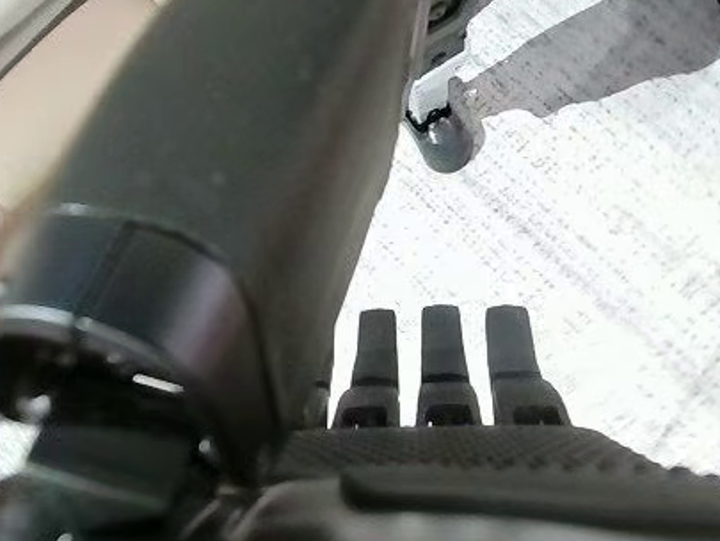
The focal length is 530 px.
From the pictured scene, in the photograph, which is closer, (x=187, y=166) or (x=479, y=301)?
(x=187, y=166)

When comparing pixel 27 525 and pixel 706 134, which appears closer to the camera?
pixel 27 525

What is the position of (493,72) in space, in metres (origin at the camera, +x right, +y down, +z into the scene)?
(0.154, -0.229, 0.635)

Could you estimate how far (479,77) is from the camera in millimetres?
638

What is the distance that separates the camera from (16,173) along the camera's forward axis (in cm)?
59.3

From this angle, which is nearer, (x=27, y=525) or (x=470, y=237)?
(x=27, y=525)

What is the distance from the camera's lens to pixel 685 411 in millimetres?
526

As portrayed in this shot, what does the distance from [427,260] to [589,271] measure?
17.1 centimetres

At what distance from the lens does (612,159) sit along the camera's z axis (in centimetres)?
58.5

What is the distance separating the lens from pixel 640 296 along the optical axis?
55.4 cm

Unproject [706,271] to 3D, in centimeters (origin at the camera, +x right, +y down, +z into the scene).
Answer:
(34.9, 0.1, 54.3)

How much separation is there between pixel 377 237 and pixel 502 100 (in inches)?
8.29

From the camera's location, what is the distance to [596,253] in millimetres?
572

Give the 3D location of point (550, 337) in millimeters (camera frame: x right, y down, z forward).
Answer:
(202, 71, 568)

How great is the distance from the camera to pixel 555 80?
2.019 feet

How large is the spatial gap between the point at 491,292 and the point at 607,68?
277 mm

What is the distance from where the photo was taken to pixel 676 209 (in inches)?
22.07

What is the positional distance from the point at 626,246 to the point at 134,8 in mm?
551

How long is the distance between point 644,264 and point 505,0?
0.34m

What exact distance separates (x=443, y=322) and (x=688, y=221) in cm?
51.4

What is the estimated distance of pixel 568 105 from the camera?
23.91 inches
